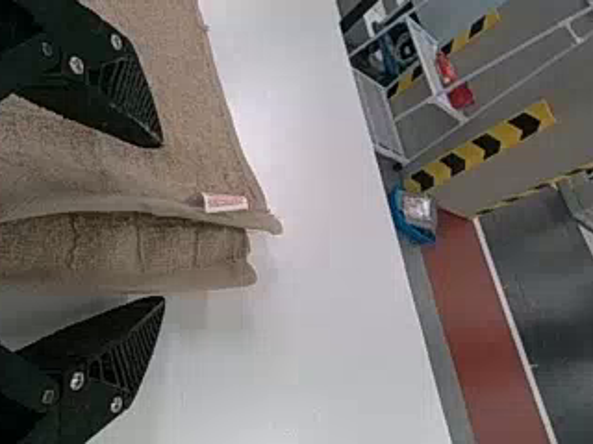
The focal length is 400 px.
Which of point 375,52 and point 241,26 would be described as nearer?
point 241,26

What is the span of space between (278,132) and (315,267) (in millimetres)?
116

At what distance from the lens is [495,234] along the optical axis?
10.297ft

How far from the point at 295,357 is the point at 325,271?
0.237 ft

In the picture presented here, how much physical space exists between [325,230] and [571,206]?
658.3 cm

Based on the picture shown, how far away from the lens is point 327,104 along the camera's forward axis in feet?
1.294

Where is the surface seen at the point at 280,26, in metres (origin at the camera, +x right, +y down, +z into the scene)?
(-0.015, -0.195, 0.400)

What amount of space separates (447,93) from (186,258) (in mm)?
1899

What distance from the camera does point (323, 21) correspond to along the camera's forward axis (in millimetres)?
469

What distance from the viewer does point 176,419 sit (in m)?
0.191

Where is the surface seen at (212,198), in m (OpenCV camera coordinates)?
(-0.048, -0.013, 0.233)

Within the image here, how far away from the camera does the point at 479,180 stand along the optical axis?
2198 millimetres

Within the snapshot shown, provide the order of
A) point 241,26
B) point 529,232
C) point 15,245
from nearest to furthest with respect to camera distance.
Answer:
point 15,245 < point 241,26 < point 529,232

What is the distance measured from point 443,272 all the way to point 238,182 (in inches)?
88.54

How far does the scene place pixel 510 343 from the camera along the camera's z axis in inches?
99.35

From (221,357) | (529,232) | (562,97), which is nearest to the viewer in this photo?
(221,357)

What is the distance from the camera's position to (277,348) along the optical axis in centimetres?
24.3

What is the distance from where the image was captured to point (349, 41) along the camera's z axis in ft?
8.123

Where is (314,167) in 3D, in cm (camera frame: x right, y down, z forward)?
(1.5, -4.6, 33.9)

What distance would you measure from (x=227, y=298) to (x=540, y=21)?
2208mm

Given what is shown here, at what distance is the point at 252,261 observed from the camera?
10.16 inches

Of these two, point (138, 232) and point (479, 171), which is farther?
point (479, 171)

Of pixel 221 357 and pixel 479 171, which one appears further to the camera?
pixel 479 171
